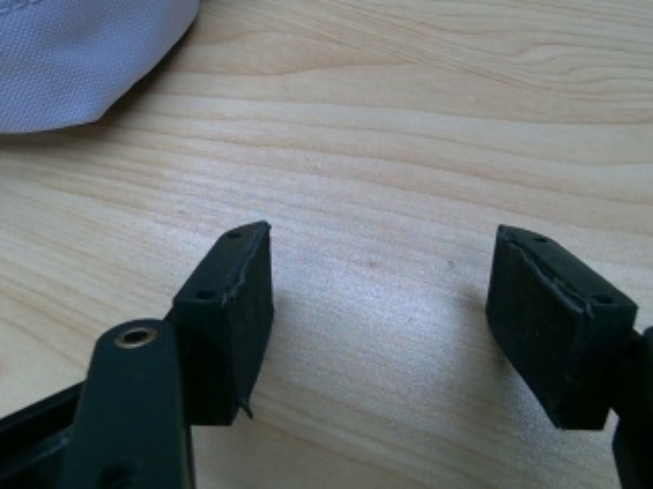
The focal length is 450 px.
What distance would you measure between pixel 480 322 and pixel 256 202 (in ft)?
0.22

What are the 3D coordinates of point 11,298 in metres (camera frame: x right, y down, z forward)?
(-0.078, 0.013, 0.113)

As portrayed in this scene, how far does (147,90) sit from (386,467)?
13.3cm

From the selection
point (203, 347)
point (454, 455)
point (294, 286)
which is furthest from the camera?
point (294, 286)

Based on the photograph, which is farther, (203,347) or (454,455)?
(454,455)

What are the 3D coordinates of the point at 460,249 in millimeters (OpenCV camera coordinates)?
(35, 1, 115)

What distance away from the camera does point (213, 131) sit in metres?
0.14

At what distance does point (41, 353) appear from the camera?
105 mm

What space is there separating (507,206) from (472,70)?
0.06 metres

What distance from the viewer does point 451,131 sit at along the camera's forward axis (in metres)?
0.14

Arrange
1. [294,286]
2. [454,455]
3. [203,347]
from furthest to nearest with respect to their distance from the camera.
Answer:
[294,286] > [454,455] > [203,347]

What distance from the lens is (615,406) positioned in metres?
0.07

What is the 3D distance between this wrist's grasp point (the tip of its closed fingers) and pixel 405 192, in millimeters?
26

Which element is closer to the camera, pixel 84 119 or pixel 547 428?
pixel 547 428

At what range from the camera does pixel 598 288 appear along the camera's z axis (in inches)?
2.64

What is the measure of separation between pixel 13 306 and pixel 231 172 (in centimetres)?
6.4

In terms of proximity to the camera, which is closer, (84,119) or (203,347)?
(203,347)

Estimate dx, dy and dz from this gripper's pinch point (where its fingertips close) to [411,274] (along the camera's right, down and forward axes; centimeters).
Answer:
(0.8, 0.1, 0.0)

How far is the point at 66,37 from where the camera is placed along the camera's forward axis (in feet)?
0.37

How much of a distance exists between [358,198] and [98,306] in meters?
0.07

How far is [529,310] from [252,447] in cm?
6.3

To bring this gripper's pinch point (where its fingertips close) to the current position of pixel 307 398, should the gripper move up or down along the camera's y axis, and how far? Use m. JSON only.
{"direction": "down", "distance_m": 0.028}

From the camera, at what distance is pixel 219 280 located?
7.2cm

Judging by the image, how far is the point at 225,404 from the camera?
0.230ft

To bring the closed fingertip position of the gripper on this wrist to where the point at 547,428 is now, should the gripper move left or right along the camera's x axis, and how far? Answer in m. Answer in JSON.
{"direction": "right", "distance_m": 0.034}

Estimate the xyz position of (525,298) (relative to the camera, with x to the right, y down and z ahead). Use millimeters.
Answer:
(36, 10, 78)

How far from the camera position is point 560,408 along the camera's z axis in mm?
69
